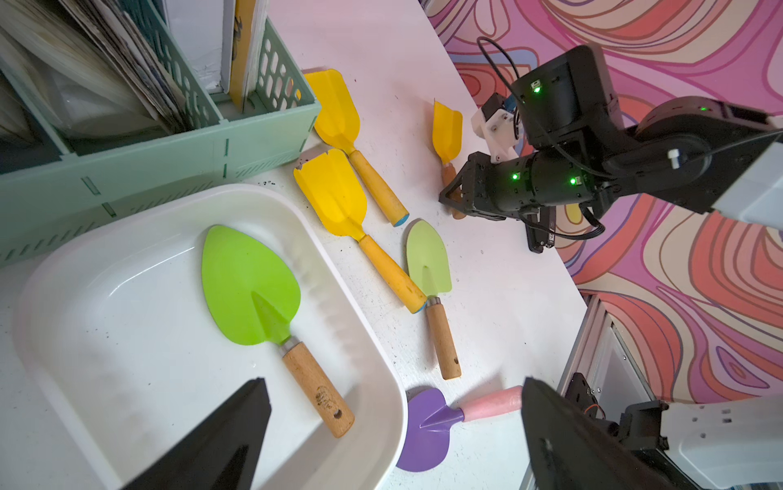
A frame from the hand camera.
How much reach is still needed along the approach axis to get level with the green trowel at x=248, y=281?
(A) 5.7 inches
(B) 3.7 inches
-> A
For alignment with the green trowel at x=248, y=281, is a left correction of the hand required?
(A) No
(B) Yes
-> B
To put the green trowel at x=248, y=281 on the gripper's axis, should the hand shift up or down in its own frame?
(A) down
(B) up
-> A
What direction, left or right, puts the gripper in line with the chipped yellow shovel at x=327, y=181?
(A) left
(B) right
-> A
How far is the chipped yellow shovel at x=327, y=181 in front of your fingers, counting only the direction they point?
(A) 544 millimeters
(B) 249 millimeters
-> B
